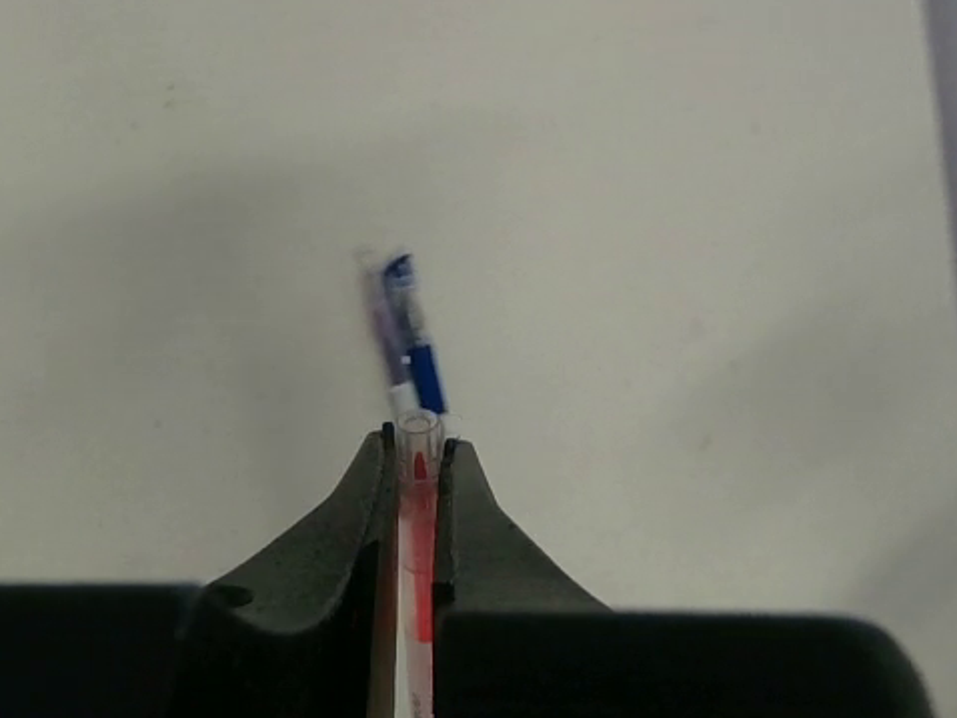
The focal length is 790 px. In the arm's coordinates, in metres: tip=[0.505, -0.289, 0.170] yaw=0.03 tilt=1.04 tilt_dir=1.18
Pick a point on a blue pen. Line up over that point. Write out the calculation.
Blue pen: at (397, 275)
Going straight down, the gripper lands at: (200, 420)
Offset right in the image ≈ 0.075 m
Offset up in the image ≈ 0.056 m
Image right, in the arm's axes = (cos(yaw), sin(yaw)) = (cos(0.03), sin(0.03)) = (1.000, 0.030)
Image up, in the arm's axes = (-sin(yaw), cos(yaw)) = (-0.030, 1.000)
Move = offset right * image right + offset up * image up = 0.075 * (1.000, 0.030) + 0.056 * (-0.030, 1.000) = (0.073, 0.058) m
Goal = tip + move = (0.505, -0.289) + (0.073, 0.058) = (0.578, -0.231) m
Distance to move = sqrt(0.073^2 + 0.058^2) = 0.093 m
Lined up before the move (within 0.02 m)? 0.093 >= 0.02, so no
